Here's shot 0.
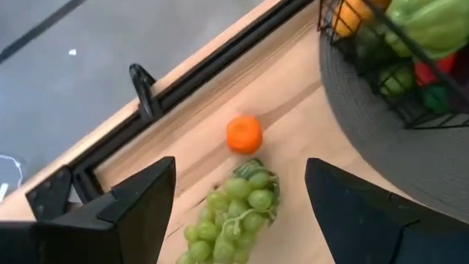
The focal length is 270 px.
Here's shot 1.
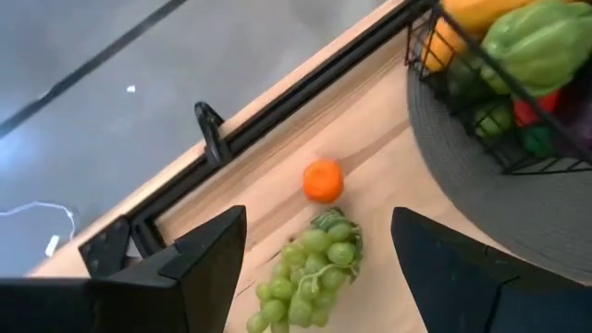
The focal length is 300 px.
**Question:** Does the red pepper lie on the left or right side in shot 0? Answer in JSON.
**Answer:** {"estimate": "right"}

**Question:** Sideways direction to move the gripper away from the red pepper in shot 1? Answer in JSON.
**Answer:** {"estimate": "left"}

